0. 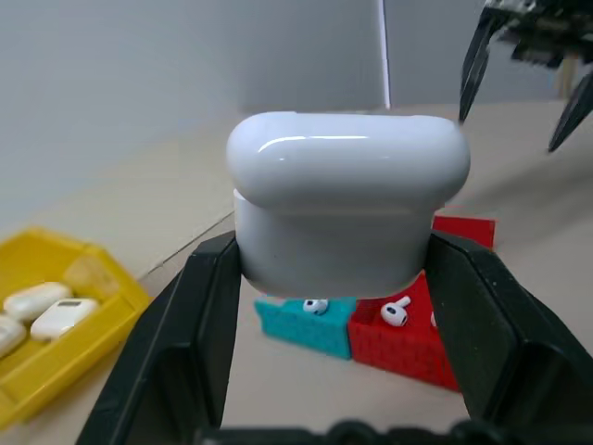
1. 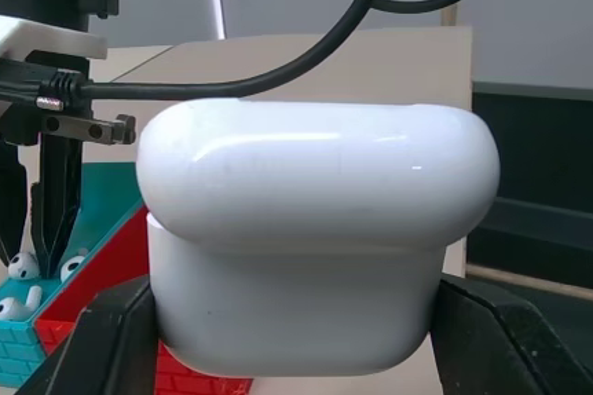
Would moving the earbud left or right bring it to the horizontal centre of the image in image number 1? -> right
